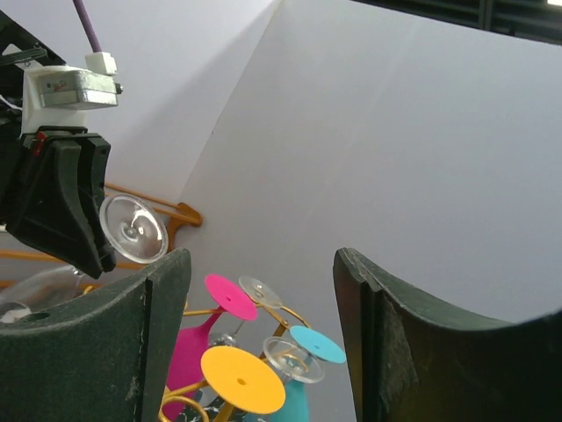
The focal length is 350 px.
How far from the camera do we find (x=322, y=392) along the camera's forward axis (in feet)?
2.412

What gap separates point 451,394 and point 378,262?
700 millimetres

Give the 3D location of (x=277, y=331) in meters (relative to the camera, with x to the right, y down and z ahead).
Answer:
(-0.005, 0.150, 0.443)

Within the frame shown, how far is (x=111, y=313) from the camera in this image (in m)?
0.076

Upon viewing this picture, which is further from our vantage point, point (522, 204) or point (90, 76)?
point (522, 204)

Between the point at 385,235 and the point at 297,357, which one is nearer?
the point at 297,357

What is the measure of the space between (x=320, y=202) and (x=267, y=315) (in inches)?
11.68

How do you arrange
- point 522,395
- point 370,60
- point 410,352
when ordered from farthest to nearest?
point 370,60 → point 410,352 → point 522,395

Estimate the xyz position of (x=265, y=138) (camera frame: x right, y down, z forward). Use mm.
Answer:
(-42, -200, 912)

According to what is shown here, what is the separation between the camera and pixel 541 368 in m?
0.042

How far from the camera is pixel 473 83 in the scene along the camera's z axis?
70.5 cm

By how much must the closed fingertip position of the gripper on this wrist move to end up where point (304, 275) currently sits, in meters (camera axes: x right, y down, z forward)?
(0.061, 0.126, 0.655)

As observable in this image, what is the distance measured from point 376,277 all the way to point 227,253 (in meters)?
0.826

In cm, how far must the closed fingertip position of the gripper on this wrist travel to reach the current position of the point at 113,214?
20.0

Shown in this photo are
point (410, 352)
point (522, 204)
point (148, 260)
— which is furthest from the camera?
point (522, 204)

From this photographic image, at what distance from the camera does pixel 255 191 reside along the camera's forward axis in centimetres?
90.1

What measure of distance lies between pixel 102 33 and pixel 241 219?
0.500 m

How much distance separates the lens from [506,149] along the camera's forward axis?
65.8 cm

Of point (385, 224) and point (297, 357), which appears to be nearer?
point (297, 357)

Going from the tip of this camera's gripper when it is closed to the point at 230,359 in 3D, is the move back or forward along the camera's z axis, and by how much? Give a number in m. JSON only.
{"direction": "forward", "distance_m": 0.148}

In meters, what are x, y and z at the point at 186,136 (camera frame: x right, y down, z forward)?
(-0.255, -0.208, 0.927)

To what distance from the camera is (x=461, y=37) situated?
73.1 centimetres

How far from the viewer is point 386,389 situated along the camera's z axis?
0.085 metres

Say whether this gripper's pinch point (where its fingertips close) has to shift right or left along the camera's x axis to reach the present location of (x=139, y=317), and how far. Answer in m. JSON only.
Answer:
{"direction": "left", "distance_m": 0.029}

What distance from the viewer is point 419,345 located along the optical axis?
0.219ft

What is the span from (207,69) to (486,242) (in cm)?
75.0

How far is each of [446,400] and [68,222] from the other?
31.6 centimetres
